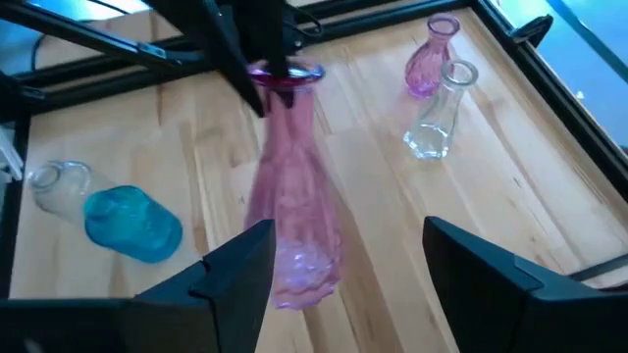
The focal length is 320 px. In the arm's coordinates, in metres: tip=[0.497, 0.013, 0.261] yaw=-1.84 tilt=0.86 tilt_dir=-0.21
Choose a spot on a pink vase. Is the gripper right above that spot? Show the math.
Pink vase: pixel (290, 200)
Going straight down, the gripper lands at: (346, 311)
Offset right in the picture ≈ -0.030 m
Offset up in the picture ≈ 0.032 m
Picture right, in the arm's axes = (cos(yaw), sin(yaw)) = (cos(-1.84), sin(-1.84)) = (-0.266, -0.964)
Picture up, in the arm's axes = (-sin(yaw), cos(yaw)) = (0.964, -0.266)
Move = offset right × picture right + offset up × picture up = -0.030 × (-0.266, -0.964) + 0.032 × (0.964, -0.266) = (0.039, 0.020) m
New position = tip + move = (0.497, 0.013) + (0.039, 0.020) = (0.536, 0.033) m
Length of the move = √(0.039² + 0.020²) = 0.044 m
Lined up (within 0.02 m)? 0.044 ≥ 0.02, so no
